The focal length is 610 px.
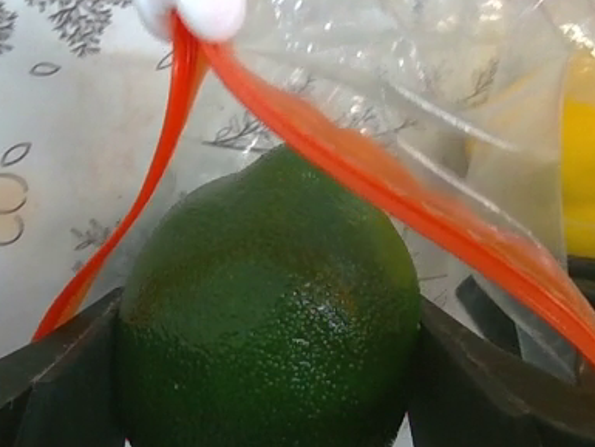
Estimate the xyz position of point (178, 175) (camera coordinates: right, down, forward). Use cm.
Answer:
(-3.0, -1.2, 15.0)

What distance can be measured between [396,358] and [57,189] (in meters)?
0.083

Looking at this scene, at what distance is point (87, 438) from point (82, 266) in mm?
50

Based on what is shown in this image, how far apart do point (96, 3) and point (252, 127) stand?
4.8cm

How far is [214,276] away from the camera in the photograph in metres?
0.107

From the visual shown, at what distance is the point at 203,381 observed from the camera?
10.4cm

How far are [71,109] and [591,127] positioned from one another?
12.8 cm

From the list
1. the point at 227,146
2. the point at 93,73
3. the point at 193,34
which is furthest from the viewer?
the point at 227,146

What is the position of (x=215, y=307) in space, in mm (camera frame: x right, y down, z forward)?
(-14, 15, 105)

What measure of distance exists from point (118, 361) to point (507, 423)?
0.241 ft

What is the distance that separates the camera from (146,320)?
110mm

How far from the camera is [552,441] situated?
0.221 feet

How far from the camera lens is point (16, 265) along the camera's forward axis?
13.5cm

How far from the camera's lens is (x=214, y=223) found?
11.3cm

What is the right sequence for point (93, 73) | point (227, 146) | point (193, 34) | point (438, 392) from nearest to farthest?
point (193, 34)
point (438, 392)
point (93, 73)
point (227, 146)

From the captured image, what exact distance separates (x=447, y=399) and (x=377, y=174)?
0.043 m

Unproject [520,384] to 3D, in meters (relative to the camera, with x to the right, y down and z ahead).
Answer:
(0.033, 0.024, 0.090)

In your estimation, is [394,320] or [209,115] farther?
[209,115]

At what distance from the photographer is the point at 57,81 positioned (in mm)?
131

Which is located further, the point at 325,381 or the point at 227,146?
the point at 227,146

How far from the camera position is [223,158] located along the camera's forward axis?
155 millimetres

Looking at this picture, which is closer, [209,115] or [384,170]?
[384,170]

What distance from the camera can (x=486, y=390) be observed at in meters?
0.088
